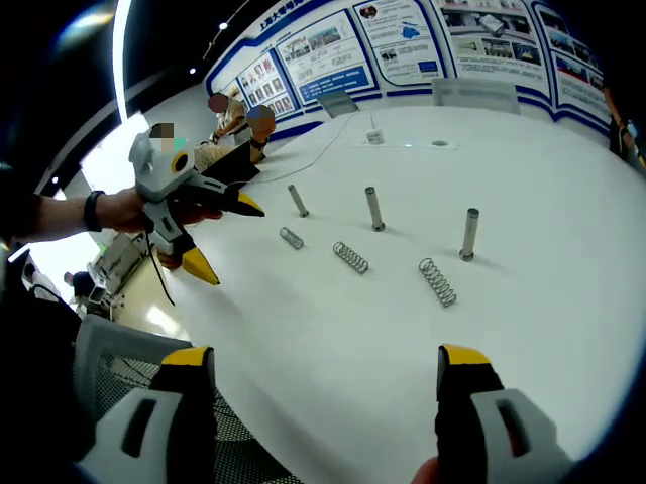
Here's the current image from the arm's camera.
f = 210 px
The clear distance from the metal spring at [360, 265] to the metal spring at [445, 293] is 54 millimeters.
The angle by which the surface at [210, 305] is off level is 0 deg.
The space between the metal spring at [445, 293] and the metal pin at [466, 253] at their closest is 30 millimeters.
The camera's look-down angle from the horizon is 38 deg.
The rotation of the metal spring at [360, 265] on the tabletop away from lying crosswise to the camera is 61 deg.
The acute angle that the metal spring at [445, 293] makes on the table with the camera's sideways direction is 84 deg.
